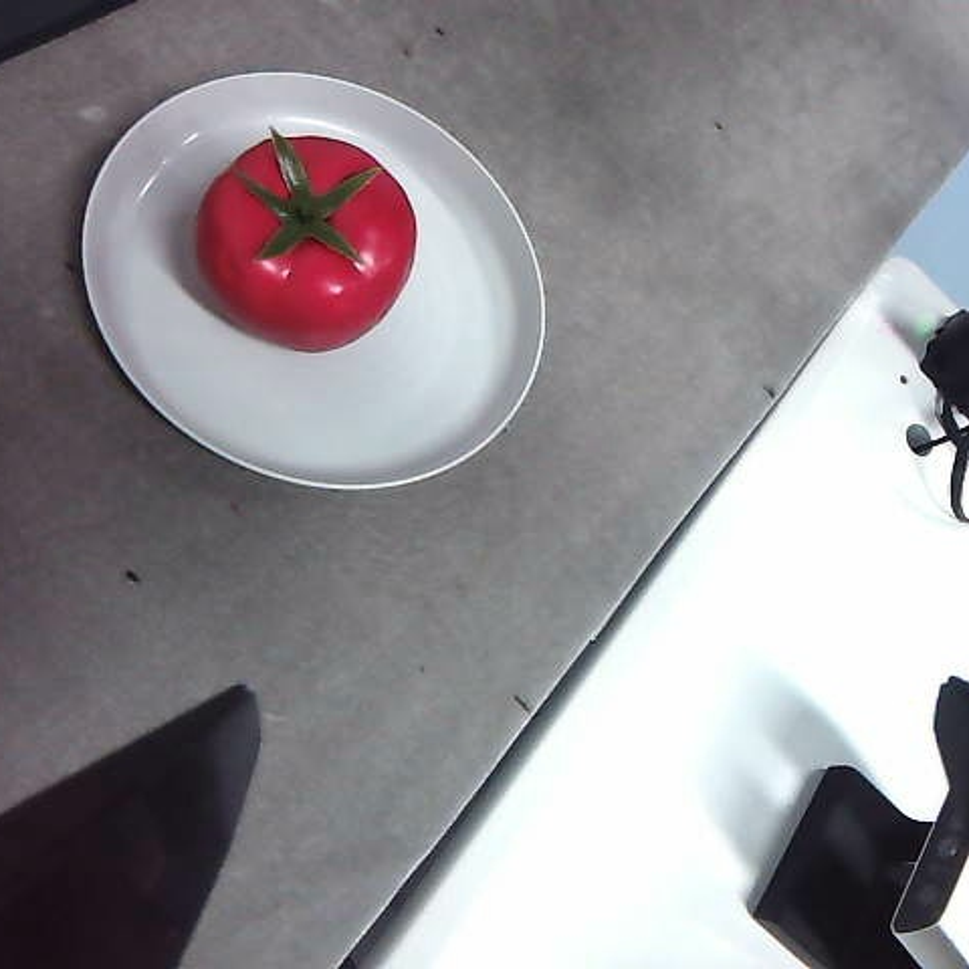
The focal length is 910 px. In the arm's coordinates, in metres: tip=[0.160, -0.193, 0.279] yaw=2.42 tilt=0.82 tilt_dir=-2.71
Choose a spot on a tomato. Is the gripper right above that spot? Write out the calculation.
Tomato: at (305, 227)
Going straight down, the gripper lands at: (329, 796)
Offset right in the image ≈ -0.039 m
Offset up in the image ≈ 0.197 m
Image right, in the arm's axes = (cos(yaw), sin(yaw)) = (cos(2.42), sin(2.42)) = (-0.751, 0.661)
Image up, in the arm's axes = (-sin(yaw), cos(yaw)) = (-0.661, -0.751)
Move = offset right × image right + offset up × image up = -0.039 × (-0.751, 0.661) + 0.197 × (-0.661, -0.751) = (-0.101, -0.174) m
Target = tip + move = (0.160, -0.193) + (-0.101, -0.174) = (0.059, -0.367) m
Length of the move = √((-0.101)² + (-0.174)²) = 0.201 m
Lined up (within 0.02 m)? 0.201 ≥ 0.02, so no
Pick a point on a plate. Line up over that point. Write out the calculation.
Plate: at (380, 412)
Going straight down, the gripper lands at: (329, 796)
Offset right in the image ≈ 0.004 m
Offset up in the image ≈ 0.155 m
Image right, in the arm's axes = (cos(yaw), sin(yaw)) = (cos(2.42), sin(2.42)) = (-0.751, 0.661)
Image up, in the arm's axes = (-sin(yaw), cos(yaw)) = (-0.661, -0.751)
Move = offset right × image right + offset up × image up = 0.004 × (-0.751, 0.661) + 0.155 × (-0.661, -0.751) = (-0.105, -0.114) m
Target = tip + move = (0.160, -0.193) + (-0.105, -0.114) = (0.055, -0.307) m
Length of the move = √((-0.105)² + (-0.114)²) = 0.155 m
Lined up to begin with (within 0.02 m)? 0.155 ≥ 0.02, so no
